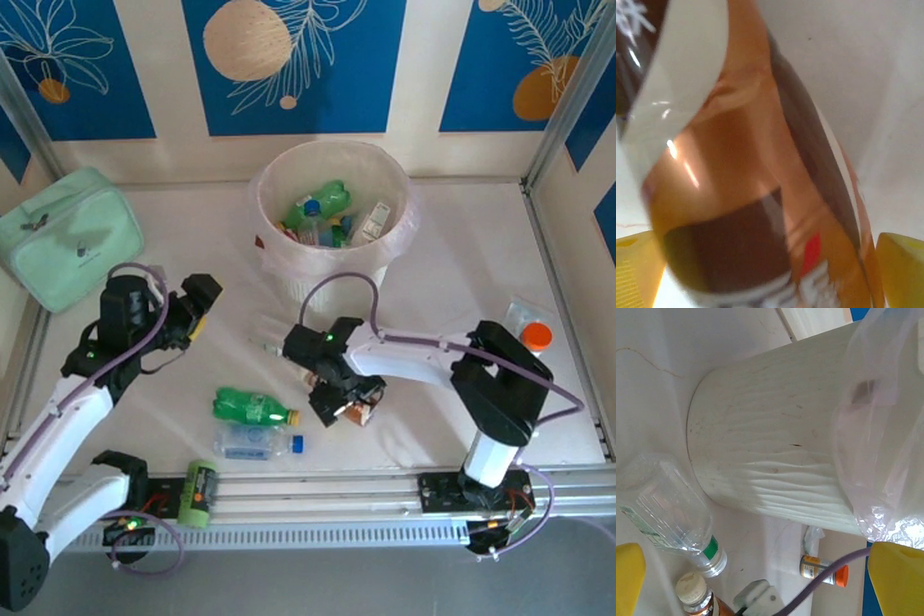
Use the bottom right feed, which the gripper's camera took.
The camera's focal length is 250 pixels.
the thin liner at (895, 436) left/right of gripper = right
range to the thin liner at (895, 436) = 16.3cm
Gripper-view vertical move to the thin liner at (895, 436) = up
